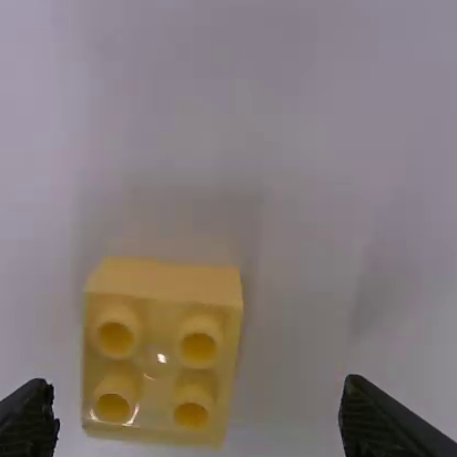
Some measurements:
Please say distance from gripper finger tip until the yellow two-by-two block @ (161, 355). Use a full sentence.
From the end effector fingertips to the yellow two-by-two block @ (161, 355) it is 16 millimetres.
